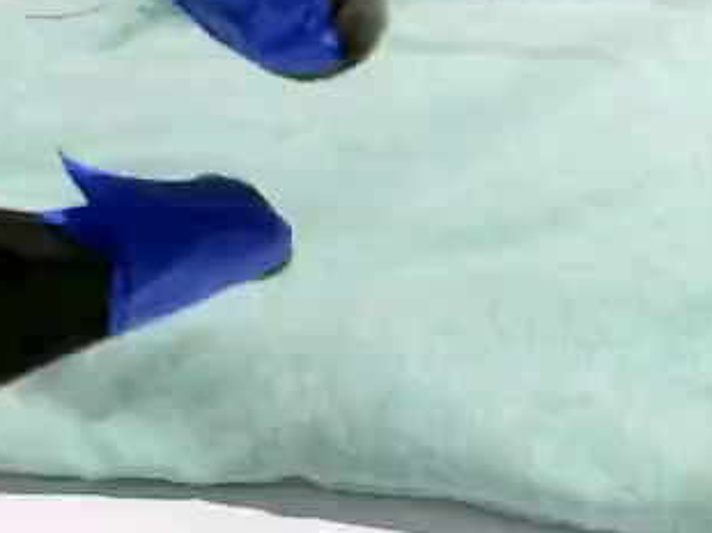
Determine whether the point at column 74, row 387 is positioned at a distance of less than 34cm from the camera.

yes

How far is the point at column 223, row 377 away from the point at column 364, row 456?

2.8cm

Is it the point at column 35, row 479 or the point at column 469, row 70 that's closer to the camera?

the point at column 35, row 479

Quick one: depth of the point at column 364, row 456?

15.2cm

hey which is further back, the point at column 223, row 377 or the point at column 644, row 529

the point at column 223, row 377

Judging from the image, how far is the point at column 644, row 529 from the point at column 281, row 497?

5.5cm

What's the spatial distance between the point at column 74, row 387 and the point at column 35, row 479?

1.7cm

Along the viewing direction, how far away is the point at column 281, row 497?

15.5cm

